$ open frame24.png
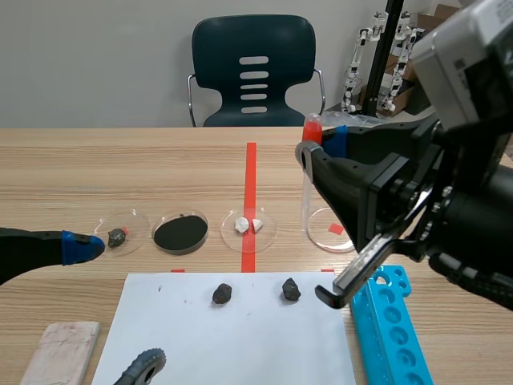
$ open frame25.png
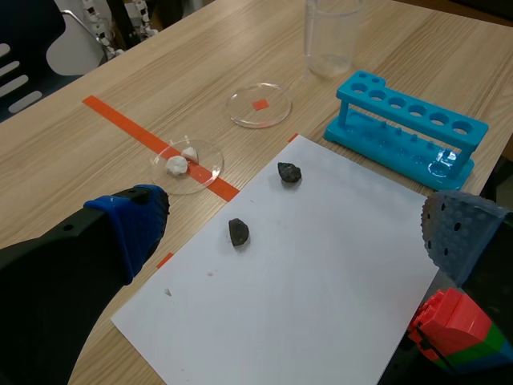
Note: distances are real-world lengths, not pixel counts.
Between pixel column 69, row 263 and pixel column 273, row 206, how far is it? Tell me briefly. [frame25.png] Somewhere around 28.6cm.
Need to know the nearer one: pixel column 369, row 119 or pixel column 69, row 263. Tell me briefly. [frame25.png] pixel column 69, row 263
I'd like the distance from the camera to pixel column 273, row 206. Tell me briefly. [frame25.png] The depth is 35.2cm.
